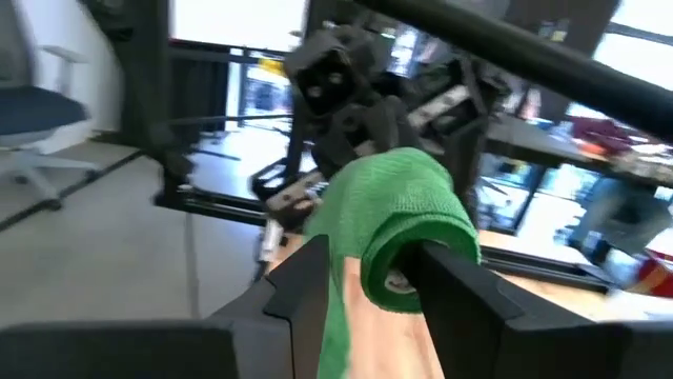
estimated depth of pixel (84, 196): 6.5 ft
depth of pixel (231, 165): 9.1 ft
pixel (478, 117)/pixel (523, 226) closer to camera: pixel (478, 117)
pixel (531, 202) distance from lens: 9.1 ft
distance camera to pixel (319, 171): 0.8 ft
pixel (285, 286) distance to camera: 0.2 ft
